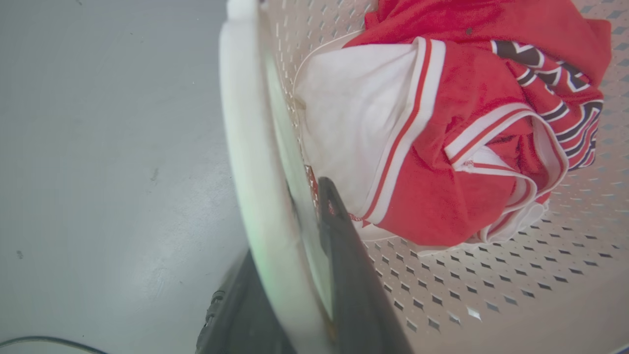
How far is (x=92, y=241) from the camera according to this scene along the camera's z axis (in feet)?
1.138

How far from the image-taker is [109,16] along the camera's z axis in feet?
1.151

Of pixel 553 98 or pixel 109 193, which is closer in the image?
pixel 553 98

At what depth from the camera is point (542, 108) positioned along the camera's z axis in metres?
0.195

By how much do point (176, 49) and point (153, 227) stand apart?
27.4cm

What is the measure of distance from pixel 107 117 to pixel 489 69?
0.487 m

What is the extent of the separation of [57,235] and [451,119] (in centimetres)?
53.9

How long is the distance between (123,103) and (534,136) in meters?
0.516

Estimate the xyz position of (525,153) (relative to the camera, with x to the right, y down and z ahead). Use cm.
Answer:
(19.0, -1.4, 21.2)

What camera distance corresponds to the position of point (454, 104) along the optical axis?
0.189 metres

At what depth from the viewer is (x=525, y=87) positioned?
192 mm

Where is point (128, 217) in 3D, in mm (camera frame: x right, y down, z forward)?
(-274, 71, 348)

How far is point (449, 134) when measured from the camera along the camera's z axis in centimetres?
19.8

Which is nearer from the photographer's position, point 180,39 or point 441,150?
point 441,150

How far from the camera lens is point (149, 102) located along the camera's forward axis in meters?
0.362

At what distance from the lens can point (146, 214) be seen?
0.349 meters

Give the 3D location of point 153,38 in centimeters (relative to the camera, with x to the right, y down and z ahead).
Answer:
(-25.0, -20.4, 36.4)

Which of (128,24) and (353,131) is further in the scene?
(128,24)

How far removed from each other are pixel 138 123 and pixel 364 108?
34.9 cm

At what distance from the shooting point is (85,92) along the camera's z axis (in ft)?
1.171

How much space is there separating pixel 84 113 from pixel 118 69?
0.283ft
